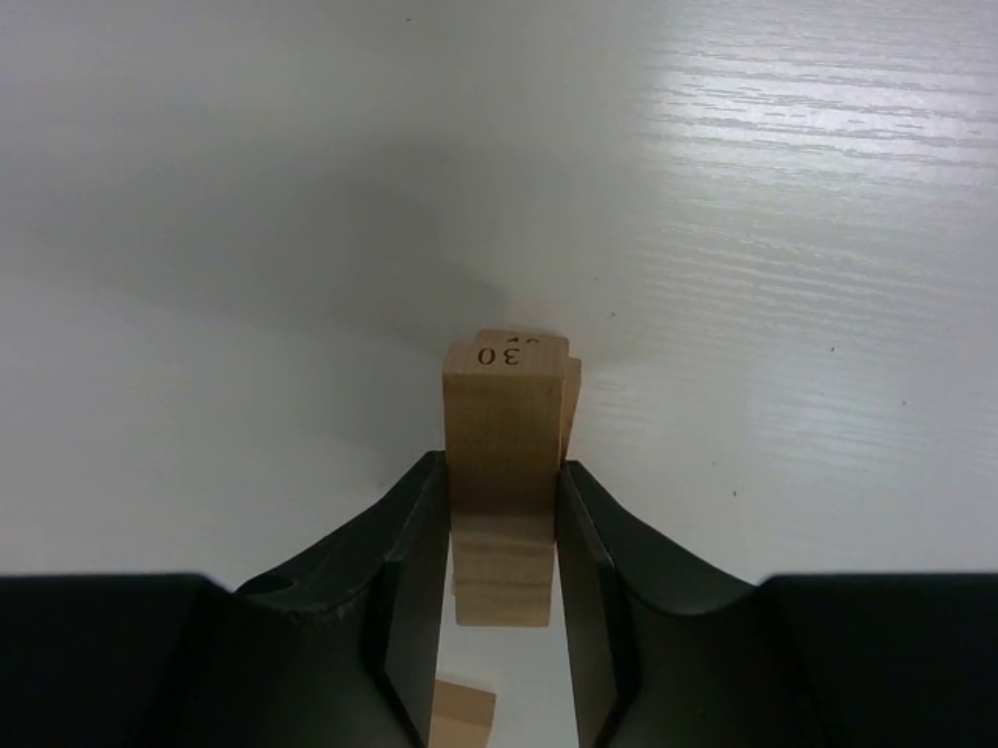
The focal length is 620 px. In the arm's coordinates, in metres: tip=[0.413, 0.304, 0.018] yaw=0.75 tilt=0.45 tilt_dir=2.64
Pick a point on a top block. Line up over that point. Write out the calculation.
Top block: at (502, 429)
Where the gripper would land: (498, 470)
Gap right in the picture ≈ 0.004 m
Gap up in the picture ≈ 0.020 m
Picture right, in the arm's axes = (cos(yaw), sin(yaw)) = (cos(0.75), sin(0.75)) = (0.732, 0.682)
Picture up, in the arm's axes = (-sin(yaw), cos(yaw)) = (-0.682, 0.732)
Move = gap right · picture right + gap up · picture up = 0.004 · (0.732, 0.682) + 0.020 · (-0.682, 0.732) = (-0.011, 0.017) m
Target = tip + move = (0.413, 0.304) + (-0.011, 0.017) = (0.402, 0.321) m
Distance to move = √((-0.011)² + 0.017²) = 0.02025 m
Lined up to begin with (within 0.02 m)? 0.02025 ≥ 0.02, so no
